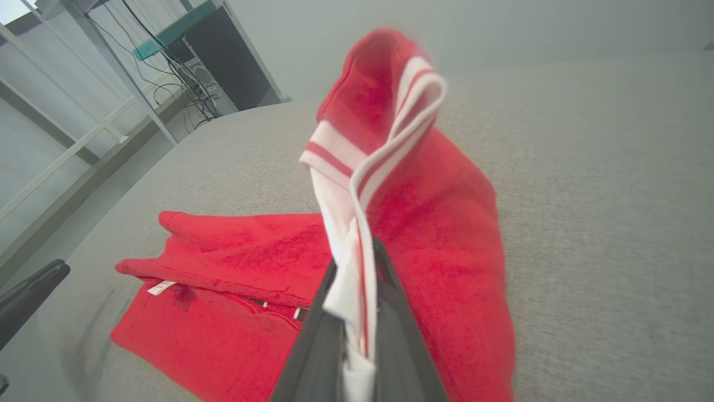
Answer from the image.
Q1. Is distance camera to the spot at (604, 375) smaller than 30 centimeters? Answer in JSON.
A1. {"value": true}

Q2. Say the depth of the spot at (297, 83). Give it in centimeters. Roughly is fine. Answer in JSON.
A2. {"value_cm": 74}

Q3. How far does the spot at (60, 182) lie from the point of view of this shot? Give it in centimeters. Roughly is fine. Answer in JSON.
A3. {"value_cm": 151}

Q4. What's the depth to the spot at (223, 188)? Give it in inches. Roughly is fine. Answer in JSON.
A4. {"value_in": 14}

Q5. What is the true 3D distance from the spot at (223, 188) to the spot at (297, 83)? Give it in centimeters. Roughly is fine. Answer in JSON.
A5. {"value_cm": 50}

